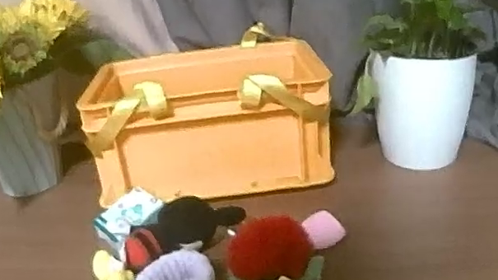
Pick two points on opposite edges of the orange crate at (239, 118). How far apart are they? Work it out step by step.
True size ≈ 28.2 cm
Edges: (87, 140), (329, 108)
Apparent size = √((329 − 87)² + (140 − 108)²) = 244 px
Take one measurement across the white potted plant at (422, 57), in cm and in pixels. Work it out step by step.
True size ≈ 13.3 cm
Edges: (369, 49), (475, 65)
Apparent size = √((475 − 369)² + (65 − 49)²) = 107 px
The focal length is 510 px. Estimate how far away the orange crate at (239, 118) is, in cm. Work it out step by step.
Depth = focal length × true size ÷ apparent size = 510 × 28.2 ÷ 244 = 58.9 cm
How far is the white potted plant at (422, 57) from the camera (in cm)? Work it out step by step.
Depth = focal length × true size ÷ apparent size = 510 × 13.3 ÷ 107 = 63.4 cm
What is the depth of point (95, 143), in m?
0.56
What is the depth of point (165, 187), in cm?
60.6
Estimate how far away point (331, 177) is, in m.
0.63
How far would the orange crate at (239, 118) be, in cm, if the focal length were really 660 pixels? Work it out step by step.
Depth = focal length × true size ÷ apparent size = 660 × 28.2 ÷ 244 = 76.3 cm
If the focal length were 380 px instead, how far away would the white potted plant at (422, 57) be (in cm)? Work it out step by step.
Depth = focal length × true size ÷ apparent size = 380 × 13.3 ÷ 107 = 47.2 cm
